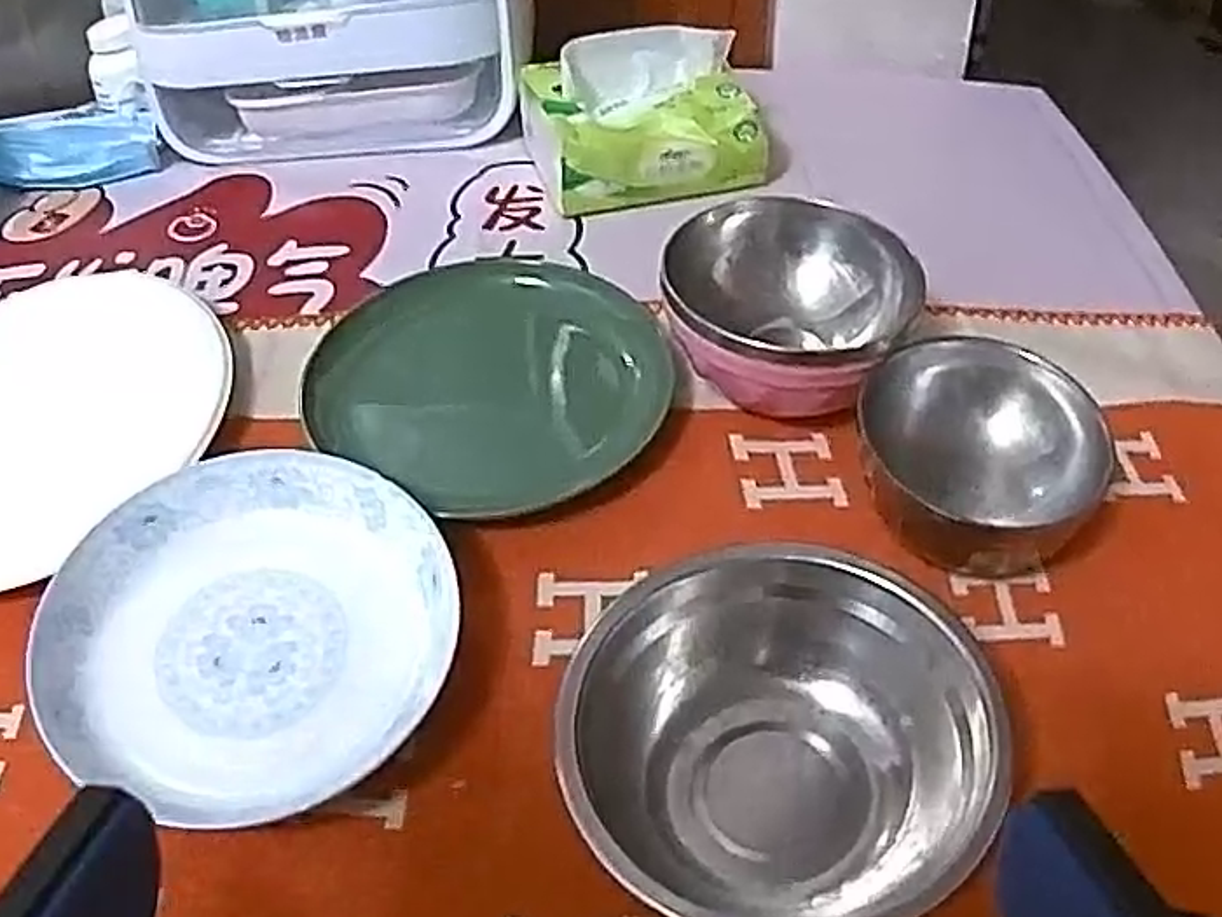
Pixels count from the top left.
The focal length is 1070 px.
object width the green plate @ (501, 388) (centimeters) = 17.8
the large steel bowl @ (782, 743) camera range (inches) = 15.2
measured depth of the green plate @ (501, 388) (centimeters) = 51.7
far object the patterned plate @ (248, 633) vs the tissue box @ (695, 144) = tissue box
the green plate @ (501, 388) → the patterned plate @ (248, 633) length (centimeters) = 17.4
